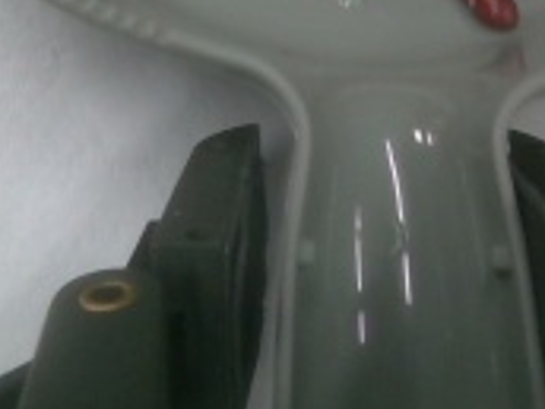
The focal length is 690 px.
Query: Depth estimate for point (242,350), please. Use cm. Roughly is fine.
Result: Approx. 8 cm.
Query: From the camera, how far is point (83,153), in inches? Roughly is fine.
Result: Approx. 5 in.
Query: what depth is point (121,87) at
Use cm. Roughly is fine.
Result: Approx. 12 cm.
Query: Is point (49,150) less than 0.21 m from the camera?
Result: Yes.
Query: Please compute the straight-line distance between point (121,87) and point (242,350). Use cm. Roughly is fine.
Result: Approx. 6 cm.
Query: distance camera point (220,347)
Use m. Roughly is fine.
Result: Approx. 0.08 m.
